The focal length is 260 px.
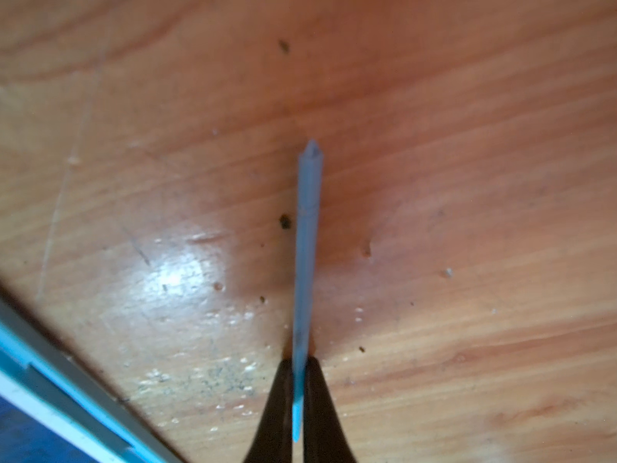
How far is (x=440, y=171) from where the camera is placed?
0.205 feet

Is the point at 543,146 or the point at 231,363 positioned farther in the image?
the point at 231,363

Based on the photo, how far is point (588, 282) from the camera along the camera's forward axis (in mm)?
85

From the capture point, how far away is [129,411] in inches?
3.94

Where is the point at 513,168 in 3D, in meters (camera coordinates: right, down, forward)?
(0.049, -0.014, 0.064)

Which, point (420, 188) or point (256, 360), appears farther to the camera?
point (256, 360)

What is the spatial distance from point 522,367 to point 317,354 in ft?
0.270

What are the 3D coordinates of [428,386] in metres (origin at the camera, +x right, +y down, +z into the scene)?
(0.048, 0.058, 0.108)

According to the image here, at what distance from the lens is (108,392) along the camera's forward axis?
93 mm

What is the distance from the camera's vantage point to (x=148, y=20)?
4.4cm

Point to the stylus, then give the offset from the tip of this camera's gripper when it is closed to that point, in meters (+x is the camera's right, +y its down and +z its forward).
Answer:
(307,241), offset (0.002, -0.047, -0.027)

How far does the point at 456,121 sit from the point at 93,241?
3.53 inches

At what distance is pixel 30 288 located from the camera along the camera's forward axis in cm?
6.8

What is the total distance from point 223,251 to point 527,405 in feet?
0.481

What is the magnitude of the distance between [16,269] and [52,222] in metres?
0.019

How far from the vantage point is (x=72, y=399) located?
90mm

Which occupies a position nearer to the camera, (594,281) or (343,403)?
(594,281)

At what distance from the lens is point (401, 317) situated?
8.6 cm
